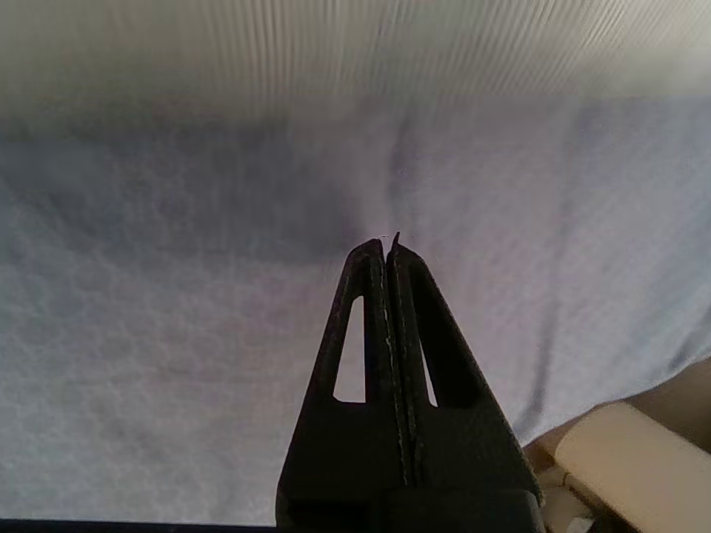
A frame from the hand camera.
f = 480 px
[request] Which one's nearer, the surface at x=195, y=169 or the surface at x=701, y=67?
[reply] The surface at x=195, y=169.
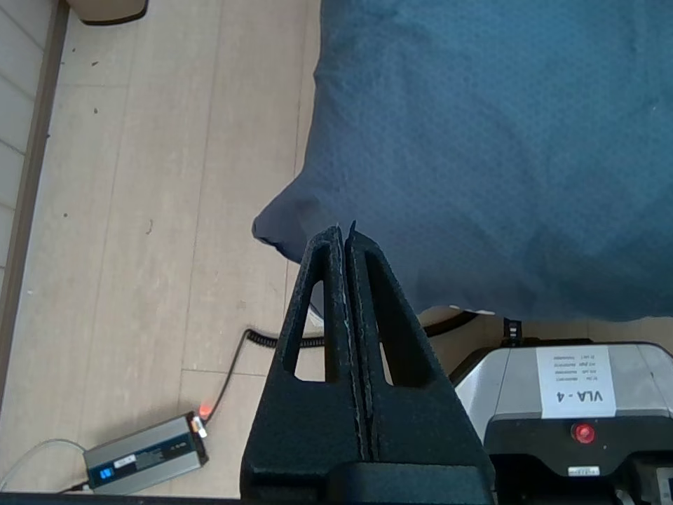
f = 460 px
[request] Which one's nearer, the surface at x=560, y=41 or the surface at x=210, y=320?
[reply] The surface at x=560, y=41.
